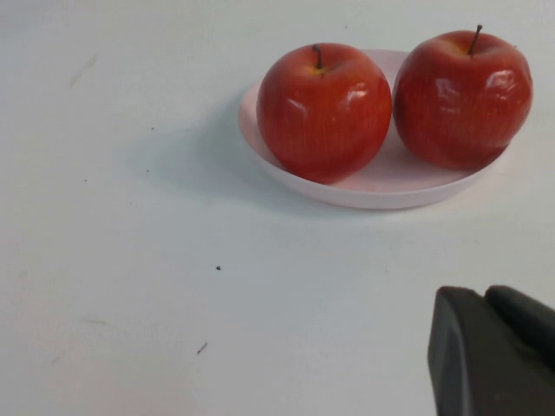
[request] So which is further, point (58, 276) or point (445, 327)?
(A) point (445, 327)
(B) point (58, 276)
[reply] B
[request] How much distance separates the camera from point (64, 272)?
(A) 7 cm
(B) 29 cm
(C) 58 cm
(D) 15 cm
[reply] B
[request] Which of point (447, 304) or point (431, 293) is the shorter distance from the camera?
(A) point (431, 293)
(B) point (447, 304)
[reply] B
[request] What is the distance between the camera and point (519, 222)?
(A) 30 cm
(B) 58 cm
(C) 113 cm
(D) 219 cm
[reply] A
